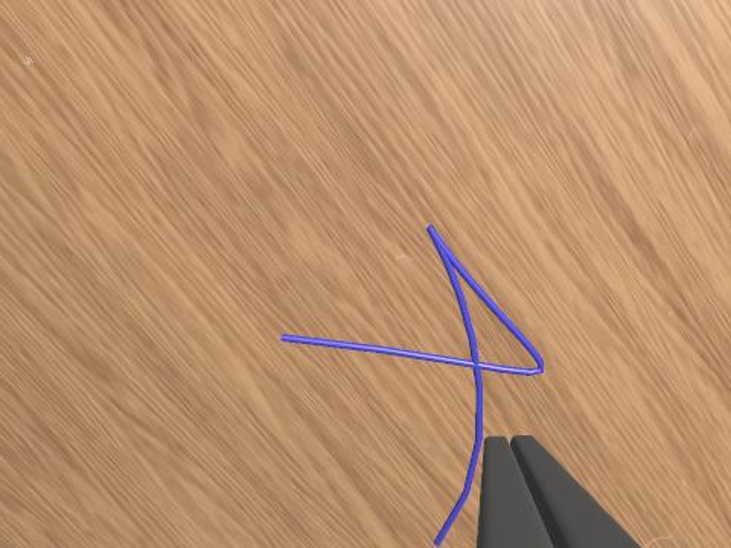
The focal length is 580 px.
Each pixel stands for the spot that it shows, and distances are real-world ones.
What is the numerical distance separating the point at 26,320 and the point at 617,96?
0.273 meters

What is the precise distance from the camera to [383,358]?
0.267m

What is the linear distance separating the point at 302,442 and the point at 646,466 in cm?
16.5

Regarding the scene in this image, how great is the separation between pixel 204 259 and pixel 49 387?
0.100 meters

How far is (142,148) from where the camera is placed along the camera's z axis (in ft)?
0.807

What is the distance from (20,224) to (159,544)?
6.70 inches

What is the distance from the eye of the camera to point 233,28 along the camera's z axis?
0.757 feet

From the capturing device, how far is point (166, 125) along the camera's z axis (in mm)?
243

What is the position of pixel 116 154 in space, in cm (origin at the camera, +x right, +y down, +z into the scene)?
(-10.3, -5.0, 24.7)

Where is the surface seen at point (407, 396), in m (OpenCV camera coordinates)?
(0.020, 0.057, 0.271)

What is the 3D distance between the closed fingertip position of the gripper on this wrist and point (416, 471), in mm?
141

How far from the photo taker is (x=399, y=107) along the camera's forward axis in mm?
235

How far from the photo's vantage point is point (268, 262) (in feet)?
0.842

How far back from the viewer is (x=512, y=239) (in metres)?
0.248

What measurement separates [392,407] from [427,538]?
0.075m

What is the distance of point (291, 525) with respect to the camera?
11.59 inches

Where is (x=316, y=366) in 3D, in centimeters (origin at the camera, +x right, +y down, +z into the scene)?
(-2.3, 4.2, 26.9)

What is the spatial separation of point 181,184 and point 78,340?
89 mm

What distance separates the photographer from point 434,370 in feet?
0.876
